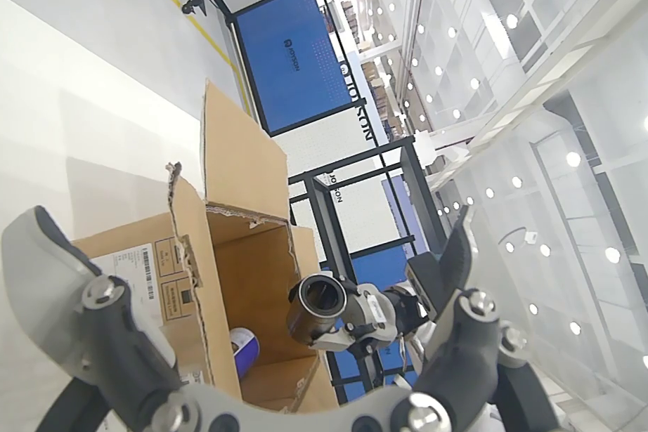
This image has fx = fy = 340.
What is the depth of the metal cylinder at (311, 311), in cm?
35.9
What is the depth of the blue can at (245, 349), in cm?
46.1
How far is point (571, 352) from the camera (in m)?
4.775
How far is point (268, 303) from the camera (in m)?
0.521
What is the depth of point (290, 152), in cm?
345.8
